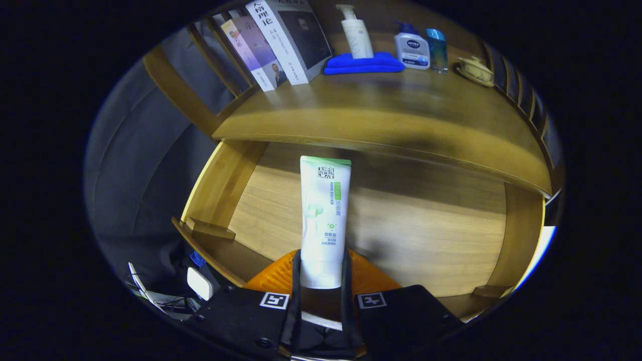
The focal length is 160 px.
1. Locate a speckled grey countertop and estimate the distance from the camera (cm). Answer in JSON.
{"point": null, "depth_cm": null}
2. Is the pulled-out wooden drawer seen at column 427, row 236 less than 8.6cm from the camera? Answer in JSON.
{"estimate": false}
3. Any wooden countertop in view? Answer in JSON.
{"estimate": true}
4. Roughly how far is the spot at pixel column 455, row 203 from the spot at pixel column 424, row 293 in the actual scene? Give it in cm. Answer in JSON.
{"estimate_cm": 19.8}
